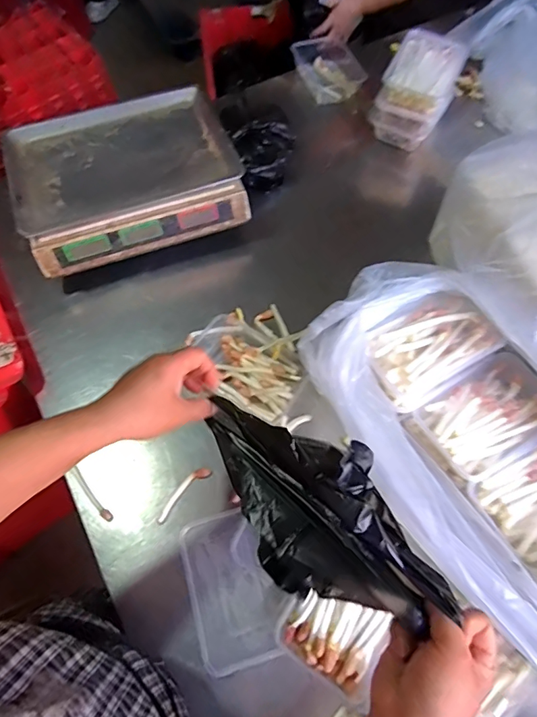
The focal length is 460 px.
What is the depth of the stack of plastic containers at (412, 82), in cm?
86.5
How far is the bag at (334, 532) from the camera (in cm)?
40.7
